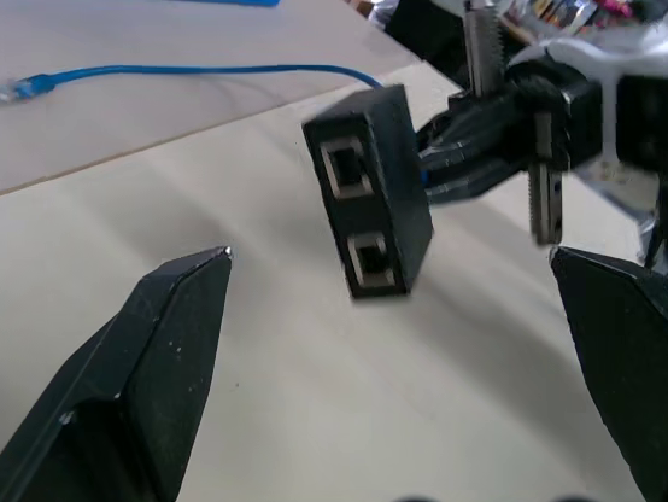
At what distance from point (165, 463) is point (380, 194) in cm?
8.4

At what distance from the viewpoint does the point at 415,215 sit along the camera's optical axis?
15.0 centimetres

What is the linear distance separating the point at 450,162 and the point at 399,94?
42 mm

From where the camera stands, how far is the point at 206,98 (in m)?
0.348

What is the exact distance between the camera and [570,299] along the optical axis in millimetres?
93

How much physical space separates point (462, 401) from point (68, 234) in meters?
0.212

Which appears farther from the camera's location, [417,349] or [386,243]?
[417,349]

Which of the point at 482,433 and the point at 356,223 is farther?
the point at 482,433

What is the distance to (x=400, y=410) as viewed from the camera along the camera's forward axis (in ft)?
0.760

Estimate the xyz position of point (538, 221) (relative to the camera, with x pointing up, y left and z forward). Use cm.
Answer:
(1.4, -9.4, 21.3)

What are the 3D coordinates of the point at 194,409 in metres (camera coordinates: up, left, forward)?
(-0.026, 0.023, 0.080)

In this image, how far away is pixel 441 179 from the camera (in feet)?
0.586

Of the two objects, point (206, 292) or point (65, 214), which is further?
point (65, 214)

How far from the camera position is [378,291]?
14.1 cm

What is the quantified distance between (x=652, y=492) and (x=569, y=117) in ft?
0.505

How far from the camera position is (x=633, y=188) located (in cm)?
20.4

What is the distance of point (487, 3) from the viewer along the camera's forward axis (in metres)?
0.192

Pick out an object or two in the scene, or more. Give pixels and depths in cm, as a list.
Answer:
- box (373,203): 13.1 cm
